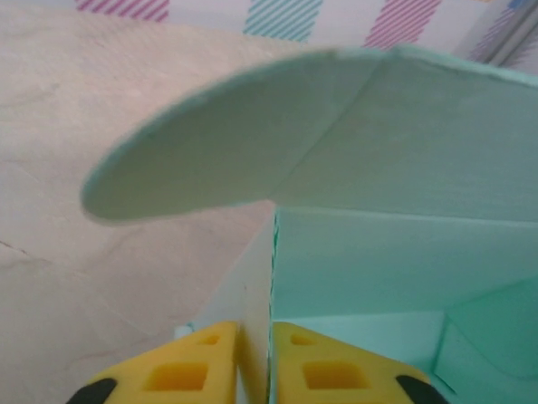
<question>Is the strip of image to the left of the mint-green paper box at column 398, row 159 narrower than the strip to its right?</question>
<answer>No</answer>
<question>Which thirds line would the lid at column 411, row 130 have to cross the centre of the frame to reach: left or right?</question>
<answer>Left</answer>
